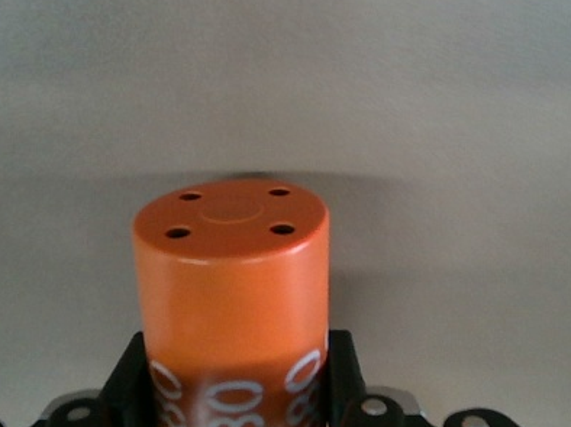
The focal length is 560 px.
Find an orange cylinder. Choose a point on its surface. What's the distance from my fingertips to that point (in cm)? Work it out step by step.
Where the fingertips would meet: pixel (243, 361), depth ≈ 16.4 cm
Orange cylinder: pixel (231, 252), depth ≈ 11.2 cm
Ahead = object depth - fingertip depth = 11.2 - 16.4 = -5.2 cm
Right of the fingertips ≈ 0.1 cm
Down from the fingertips ≈ -4.2 cm
Distance = sqrt(ahead^2 + right^2 + down^2) = sqrt((-5.2)^2 + 0.1^2 + (-4.2)^2) = 6.7 cm
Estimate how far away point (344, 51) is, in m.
0.148
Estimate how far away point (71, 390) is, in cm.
18.5
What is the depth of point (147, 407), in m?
0.140
